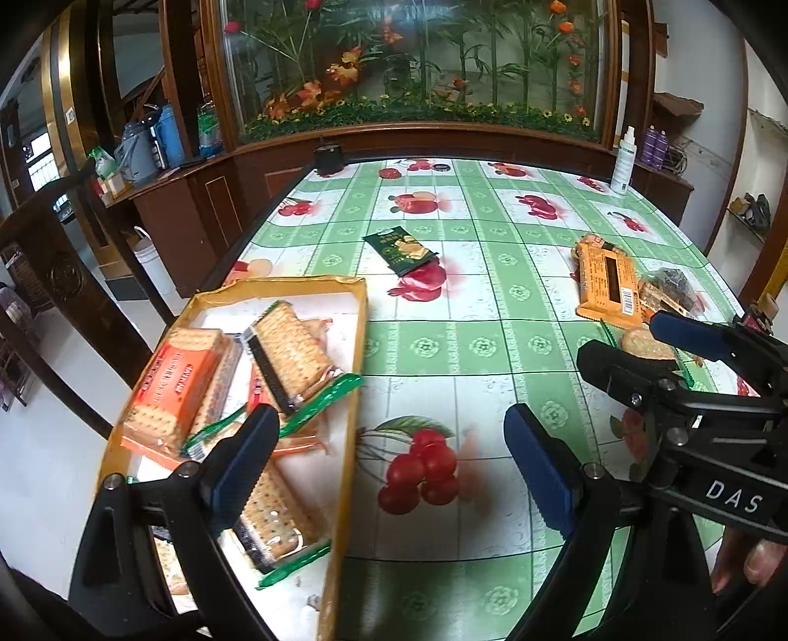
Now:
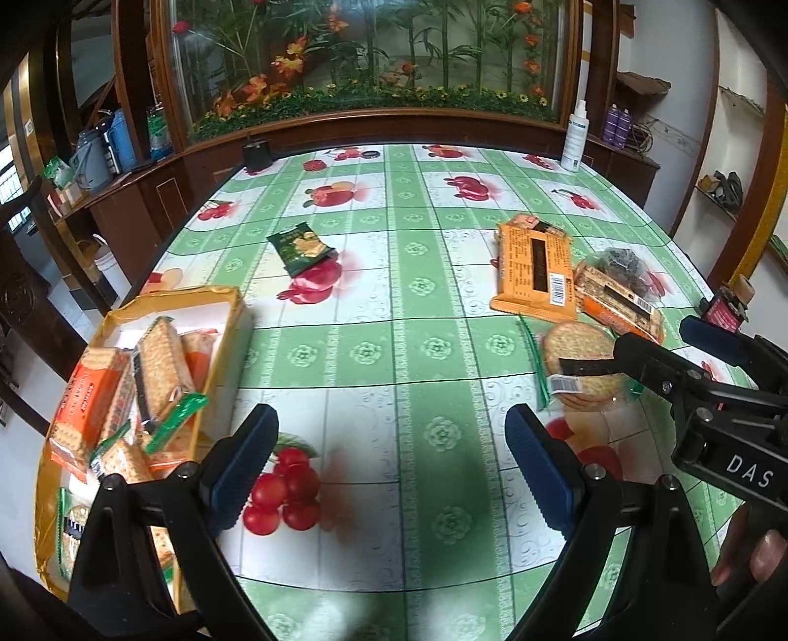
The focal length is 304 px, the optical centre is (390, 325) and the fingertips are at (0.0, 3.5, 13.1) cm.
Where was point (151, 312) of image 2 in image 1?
[252, 297]
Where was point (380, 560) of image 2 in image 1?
[512, 525]
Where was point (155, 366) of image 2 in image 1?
[287, 348]
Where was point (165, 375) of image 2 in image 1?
[308, 356]
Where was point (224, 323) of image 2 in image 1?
[351, 312]
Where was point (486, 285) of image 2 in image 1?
[570, 295]
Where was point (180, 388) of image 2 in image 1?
[332, 368]
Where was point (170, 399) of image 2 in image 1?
[321, 379]
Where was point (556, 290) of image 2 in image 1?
[626, 302]
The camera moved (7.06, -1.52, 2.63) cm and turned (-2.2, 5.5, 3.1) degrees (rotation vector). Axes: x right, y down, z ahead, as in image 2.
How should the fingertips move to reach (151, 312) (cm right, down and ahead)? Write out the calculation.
Match in image 1: (252, 297)
Lens distortion: too large to triangulate
Depth ≈ 21.6 cm
Right of the camera ≈ -22.0 cm
Down from the camera ≈ -1.2 cm
Offset = (right, down, depth) − fingertips = (-22.0, -1.2, 21.6) − (0.0, 3.5, 13.1) = (-22.0, -4.7, 8.5) cm
Between the fingers? no
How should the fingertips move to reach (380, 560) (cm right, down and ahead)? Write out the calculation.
Match in image 1: (512, 525)
Lens distortion: too large to triangulate
Depth ≈ 12.7 cm
Right of the camera ≈ -0.6 cm
Down from the camera ≈ 12.6 cm
Offset = (right, down, depth) − fingertips = (-0.6, 12.6, 12.7) − (0.0, 3.5, 13.1) = (-0.6, 9.1, -0.4) cm
Between the fingers? no
